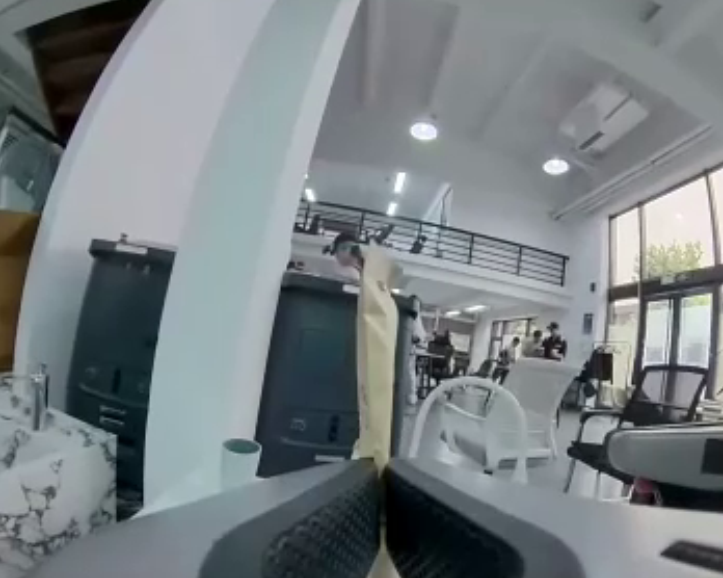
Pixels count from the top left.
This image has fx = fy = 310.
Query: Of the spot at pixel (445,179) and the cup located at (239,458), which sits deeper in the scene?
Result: The spot at pixel (445,179).
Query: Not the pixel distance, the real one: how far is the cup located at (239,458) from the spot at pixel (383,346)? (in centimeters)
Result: 59 centimeters.
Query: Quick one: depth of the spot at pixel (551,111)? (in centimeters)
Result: 491 centimeters.
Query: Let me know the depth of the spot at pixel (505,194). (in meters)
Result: 6.61 meters.
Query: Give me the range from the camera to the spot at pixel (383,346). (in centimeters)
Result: 10 centimeters.
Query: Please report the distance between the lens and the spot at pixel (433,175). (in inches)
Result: 257 inches.
